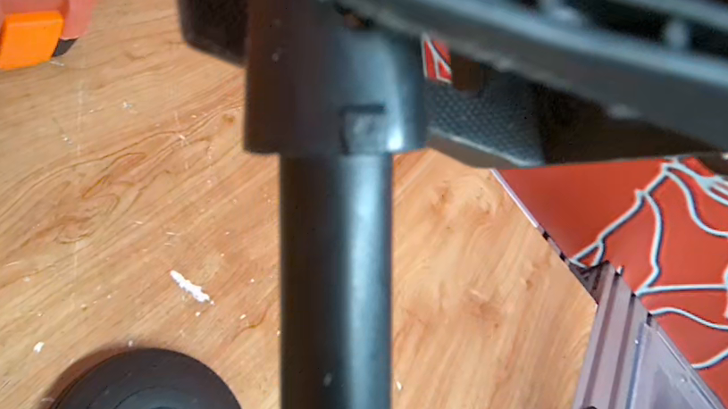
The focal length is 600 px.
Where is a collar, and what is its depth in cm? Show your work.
Location: (332, 83)
Edges: (247, 60), (421, 65)
Span in the image = sqrt((421 - 247)^2 + (65 - 60)^2) = 174 px
Physical span ≈ 2.2 cm
Distance = focal length * physical span / span in the image = 600 * 2.2 / 174 = 7.6 cm
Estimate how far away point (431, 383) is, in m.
0.456
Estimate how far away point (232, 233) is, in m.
0.416
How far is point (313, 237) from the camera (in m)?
0.078
